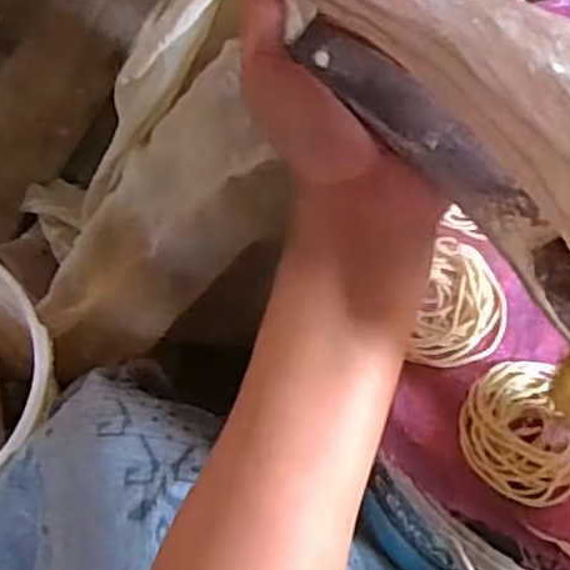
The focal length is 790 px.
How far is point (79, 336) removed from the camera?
0.709 m

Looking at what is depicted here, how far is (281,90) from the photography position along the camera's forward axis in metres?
0.321

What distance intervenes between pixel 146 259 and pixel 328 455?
39.2cm

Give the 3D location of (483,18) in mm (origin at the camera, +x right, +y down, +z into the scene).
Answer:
(55, -73, 247)

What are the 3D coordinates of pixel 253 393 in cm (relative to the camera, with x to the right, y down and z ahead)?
(-1.3, 4.6, 32.3)

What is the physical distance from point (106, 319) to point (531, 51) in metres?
0.523

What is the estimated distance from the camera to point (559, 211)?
22.1cm

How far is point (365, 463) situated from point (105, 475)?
200 millimetres

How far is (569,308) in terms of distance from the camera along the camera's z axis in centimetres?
26.3

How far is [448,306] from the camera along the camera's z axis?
1.357ft

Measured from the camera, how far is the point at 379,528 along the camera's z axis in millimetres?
600

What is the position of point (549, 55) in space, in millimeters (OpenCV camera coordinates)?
(71, -59, 234)

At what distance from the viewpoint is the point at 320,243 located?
31.8cm

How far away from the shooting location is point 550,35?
0.239 metres

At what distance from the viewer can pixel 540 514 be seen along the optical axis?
0.363m

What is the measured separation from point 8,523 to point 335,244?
1.133ft
